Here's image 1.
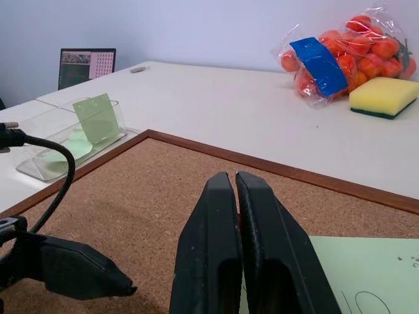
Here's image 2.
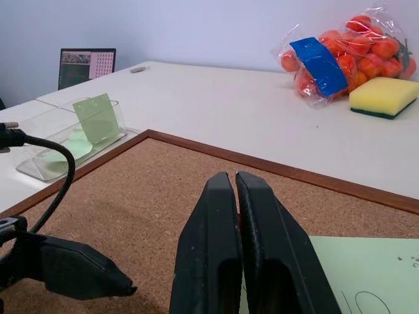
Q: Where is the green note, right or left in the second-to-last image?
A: Left.
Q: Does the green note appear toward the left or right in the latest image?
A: Left.
